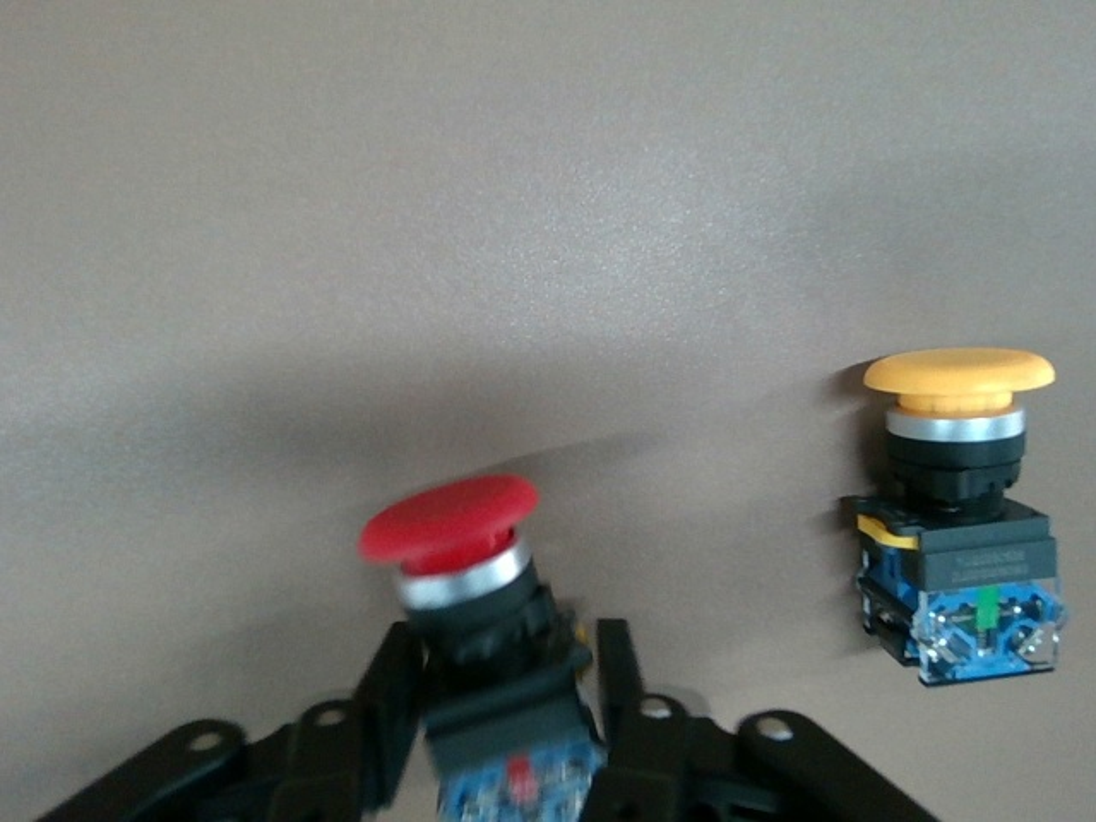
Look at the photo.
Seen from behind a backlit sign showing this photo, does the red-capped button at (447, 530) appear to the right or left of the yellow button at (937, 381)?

right

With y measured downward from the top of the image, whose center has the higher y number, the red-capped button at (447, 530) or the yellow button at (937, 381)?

the red-capped button

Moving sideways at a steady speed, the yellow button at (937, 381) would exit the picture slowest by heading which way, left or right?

left

